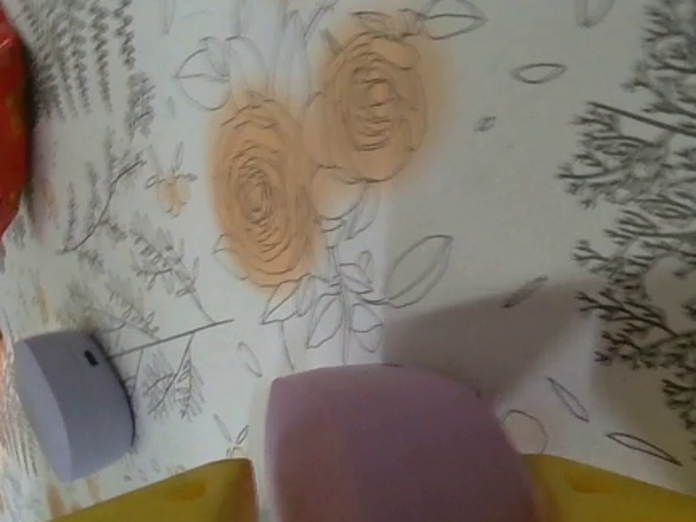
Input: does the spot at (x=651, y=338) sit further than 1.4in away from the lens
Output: Yes
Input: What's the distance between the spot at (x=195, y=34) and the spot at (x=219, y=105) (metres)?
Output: 0.019m
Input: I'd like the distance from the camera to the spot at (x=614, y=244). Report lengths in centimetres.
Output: 8.2cm
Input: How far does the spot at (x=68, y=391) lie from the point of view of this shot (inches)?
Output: 8.6in
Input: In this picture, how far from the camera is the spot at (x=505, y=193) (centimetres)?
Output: 9.4cm
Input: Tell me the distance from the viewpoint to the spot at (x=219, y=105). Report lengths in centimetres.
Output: 15.0cm
